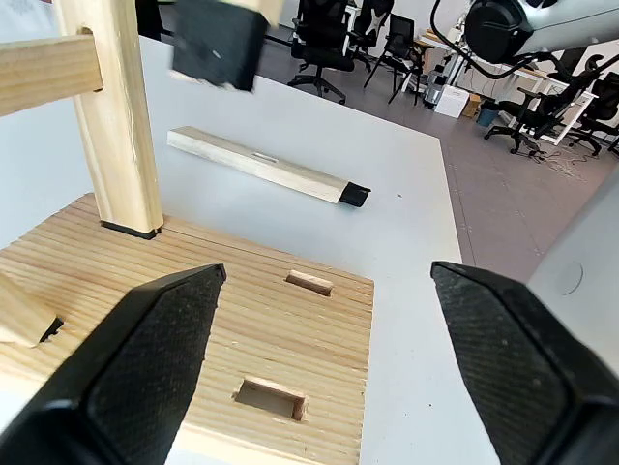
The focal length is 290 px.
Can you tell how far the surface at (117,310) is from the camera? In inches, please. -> 2.4 in.
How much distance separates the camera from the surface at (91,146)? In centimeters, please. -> 18.0 cm.
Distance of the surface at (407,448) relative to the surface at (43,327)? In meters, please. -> 0.212 m.
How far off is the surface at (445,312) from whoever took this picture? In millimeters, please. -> 90 mm.
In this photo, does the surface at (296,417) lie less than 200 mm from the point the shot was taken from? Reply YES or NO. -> YES.
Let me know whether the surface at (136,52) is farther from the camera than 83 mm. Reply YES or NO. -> YES.
